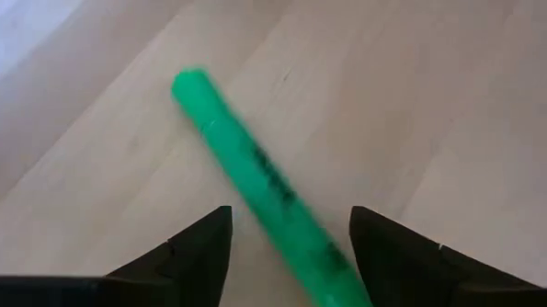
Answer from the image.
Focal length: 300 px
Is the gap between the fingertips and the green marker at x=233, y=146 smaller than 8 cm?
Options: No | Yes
Yes
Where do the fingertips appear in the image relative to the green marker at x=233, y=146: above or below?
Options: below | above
below
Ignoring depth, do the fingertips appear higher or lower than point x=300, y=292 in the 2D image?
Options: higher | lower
higher
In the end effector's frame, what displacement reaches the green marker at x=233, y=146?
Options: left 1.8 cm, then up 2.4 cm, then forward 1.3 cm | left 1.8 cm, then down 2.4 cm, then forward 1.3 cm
left 1.8 cm, then up 2.4 cm, then forward 1.3 cm
